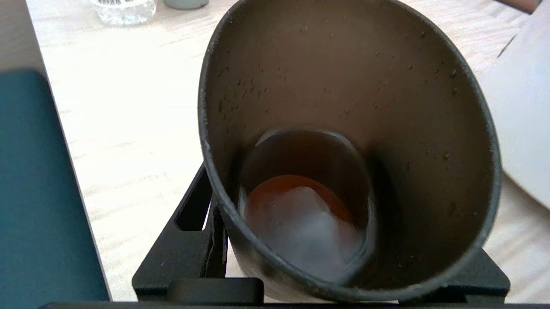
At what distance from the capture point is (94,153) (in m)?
0.215

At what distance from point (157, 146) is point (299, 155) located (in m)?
0.145

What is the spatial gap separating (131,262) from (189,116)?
13.2cm

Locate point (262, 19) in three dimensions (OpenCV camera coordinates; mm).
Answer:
(-4, -39, 78)

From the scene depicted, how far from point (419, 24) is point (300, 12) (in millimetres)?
33

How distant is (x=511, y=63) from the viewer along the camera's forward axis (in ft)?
0.687

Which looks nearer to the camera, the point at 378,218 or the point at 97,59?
the point at 378,218

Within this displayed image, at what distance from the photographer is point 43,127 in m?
0.623

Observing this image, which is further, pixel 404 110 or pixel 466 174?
pixel 404 110

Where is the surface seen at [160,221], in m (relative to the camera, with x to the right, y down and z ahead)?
(-0.076, 0.041, 0.183)

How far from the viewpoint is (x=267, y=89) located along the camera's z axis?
10.1cm

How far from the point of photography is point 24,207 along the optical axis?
49.3 centimetres

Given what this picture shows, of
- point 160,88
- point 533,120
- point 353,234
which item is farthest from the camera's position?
point 160,88

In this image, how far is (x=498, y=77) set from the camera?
220 mm

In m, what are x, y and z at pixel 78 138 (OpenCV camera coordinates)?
(-0.158, -0.016, 0.223)

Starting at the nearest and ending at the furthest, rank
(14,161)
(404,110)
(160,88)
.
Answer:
(404,110), (160,88), (14,161)

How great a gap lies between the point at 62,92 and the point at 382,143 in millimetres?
289

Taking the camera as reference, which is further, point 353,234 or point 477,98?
point 353,234

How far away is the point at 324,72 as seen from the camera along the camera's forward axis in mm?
100

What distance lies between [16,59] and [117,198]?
84.9cm

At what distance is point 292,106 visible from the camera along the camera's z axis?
112mm

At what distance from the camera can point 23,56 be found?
2.438 ft

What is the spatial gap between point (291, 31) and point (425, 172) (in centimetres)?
5.9
